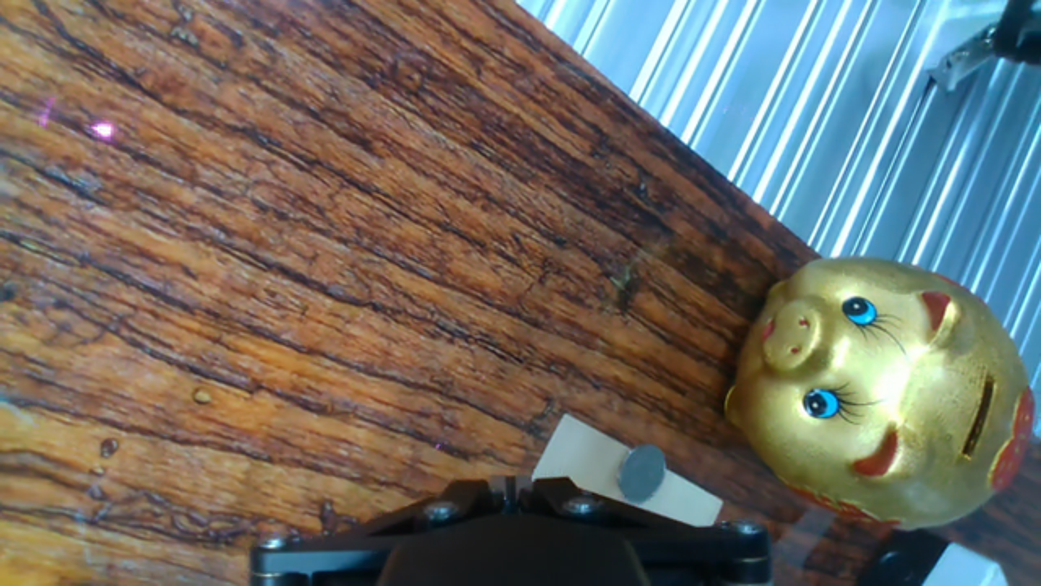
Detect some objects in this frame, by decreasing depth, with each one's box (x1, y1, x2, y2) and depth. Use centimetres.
gold piggy bank: [725, 259, 1034, 529]; 32.0 cm
gray round disc: [618, 444, 667, 503]; 30.5 cm

